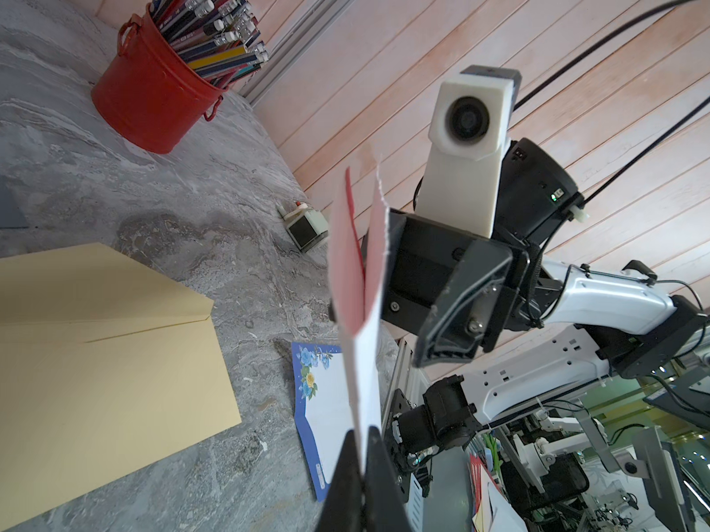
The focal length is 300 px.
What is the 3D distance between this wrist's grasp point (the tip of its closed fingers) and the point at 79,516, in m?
0.20

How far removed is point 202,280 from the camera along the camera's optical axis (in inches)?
13.46

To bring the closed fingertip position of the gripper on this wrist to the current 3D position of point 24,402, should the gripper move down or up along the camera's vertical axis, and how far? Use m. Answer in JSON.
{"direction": "down", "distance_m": 0.024}

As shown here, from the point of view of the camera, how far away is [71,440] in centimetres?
19.1

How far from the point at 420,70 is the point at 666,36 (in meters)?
0.47

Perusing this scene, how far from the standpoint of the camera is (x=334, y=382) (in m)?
0.43

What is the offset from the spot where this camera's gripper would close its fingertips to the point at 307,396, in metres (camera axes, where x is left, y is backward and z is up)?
(0.062, -0.276, -0.100)

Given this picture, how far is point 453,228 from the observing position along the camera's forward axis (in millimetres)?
180

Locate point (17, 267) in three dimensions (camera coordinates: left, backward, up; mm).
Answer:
(232, -215, -1)

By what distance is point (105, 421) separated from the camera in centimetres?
20.9

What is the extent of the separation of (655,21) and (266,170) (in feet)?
2.64

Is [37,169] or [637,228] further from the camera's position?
[637,228]

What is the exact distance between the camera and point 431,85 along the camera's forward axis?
0.68 meters

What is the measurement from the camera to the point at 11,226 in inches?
8.84

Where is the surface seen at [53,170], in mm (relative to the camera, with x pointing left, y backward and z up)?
(260, -270, 77)

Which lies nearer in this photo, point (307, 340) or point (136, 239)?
point (136, 239)

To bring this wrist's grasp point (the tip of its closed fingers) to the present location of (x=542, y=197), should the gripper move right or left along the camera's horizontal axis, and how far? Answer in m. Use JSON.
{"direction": "right", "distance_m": 0.132}

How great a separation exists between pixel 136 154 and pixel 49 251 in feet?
0.54

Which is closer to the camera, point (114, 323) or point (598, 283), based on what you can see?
point (114, 323)

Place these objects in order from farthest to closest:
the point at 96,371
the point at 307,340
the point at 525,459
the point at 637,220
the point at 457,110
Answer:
the point at 525,459 > the point at 637,220 > the point at 307,340 > the point at 96,371 > the point at 457,110

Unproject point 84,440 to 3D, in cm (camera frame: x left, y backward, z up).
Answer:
(17.2, -19.6, -10.4)

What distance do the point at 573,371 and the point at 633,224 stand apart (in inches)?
17.49

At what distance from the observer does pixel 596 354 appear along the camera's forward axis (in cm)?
39.6

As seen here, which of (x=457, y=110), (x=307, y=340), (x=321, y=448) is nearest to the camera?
(x=457, y=110)

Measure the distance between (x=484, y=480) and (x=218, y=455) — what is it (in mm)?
680

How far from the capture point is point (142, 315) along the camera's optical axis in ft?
0.88

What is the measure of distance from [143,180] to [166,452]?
268 mm
